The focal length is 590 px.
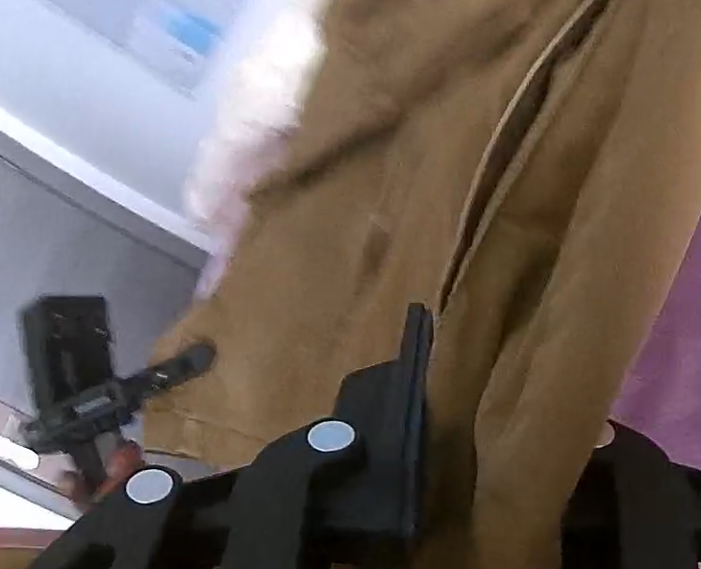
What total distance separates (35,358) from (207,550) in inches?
14.52

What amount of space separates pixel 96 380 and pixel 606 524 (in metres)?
0.414

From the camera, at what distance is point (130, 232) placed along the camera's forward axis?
175.8 cm

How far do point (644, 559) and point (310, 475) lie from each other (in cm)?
4.6

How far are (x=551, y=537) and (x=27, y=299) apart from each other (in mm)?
1816

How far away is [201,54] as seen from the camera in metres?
0.968

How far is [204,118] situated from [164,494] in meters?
1.194

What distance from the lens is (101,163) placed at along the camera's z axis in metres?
1.628

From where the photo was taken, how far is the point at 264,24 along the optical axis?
84.8 centimetres

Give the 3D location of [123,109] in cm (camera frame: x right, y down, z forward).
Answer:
(-53.0, -37.4, 125.4)

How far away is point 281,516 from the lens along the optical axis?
76 mm

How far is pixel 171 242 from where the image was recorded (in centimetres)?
180.6

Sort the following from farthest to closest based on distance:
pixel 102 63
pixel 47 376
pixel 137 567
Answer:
pixel 102 63 > pixel 47 376 > pixel 137 567

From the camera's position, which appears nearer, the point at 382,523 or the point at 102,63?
the point at 382,523

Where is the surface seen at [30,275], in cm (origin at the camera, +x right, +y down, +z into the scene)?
(-96.8, 1.3, 161.8)

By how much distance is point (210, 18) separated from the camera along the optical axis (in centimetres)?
87.1

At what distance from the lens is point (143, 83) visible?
3.676 ft

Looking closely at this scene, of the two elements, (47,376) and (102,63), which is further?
(102,63)

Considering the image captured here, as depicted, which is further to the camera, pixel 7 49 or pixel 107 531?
pixel 7 49

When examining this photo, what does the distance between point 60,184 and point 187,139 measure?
654 millimetres

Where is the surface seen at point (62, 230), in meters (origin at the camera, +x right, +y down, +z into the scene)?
(-0.891, -0.129, 1.679)

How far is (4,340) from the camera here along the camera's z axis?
5.099 ft

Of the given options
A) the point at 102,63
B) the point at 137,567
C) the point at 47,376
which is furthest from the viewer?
the point at 102,63
